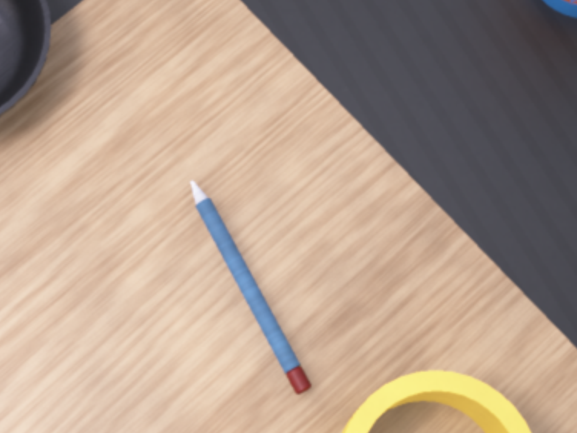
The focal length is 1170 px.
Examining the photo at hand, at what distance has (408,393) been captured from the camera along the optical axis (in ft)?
1.81

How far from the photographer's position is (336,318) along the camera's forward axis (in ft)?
1.99

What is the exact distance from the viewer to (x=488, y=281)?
2.015ft

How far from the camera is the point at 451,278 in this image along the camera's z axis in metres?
0.61

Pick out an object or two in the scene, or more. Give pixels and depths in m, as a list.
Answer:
- pen (250,292): 0.601 m

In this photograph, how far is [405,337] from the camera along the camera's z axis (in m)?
0.61

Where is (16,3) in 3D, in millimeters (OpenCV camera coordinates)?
(-149, -116, 635)

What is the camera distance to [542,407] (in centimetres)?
59.8

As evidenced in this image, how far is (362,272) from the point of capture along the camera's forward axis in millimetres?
614

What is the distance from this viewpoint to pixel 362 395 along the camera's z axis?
59.8cm
